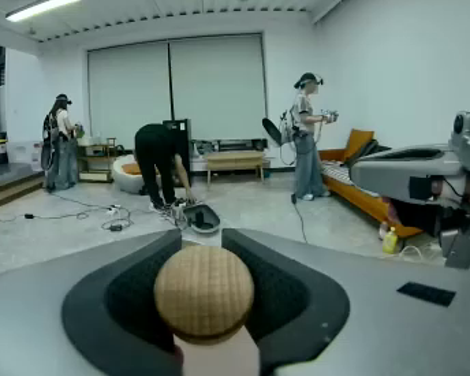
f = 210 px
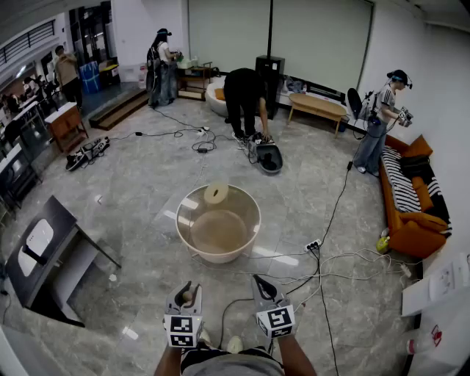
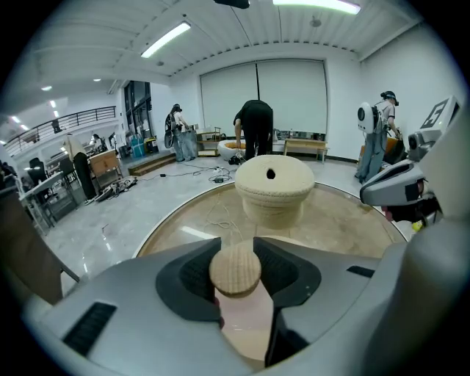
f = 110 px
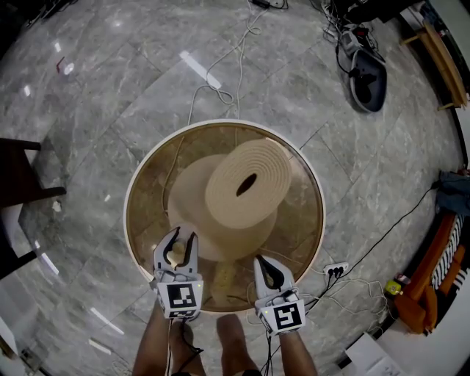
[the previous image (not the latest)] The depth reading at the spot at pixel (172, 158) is 3.1 metres.
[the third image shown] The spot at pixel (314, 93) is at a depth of 2.0 metres.
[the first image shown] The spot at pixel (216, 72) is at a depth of 3.5 metres.
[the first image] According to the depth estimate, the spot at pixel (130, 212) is 2.4 metres from the camera.
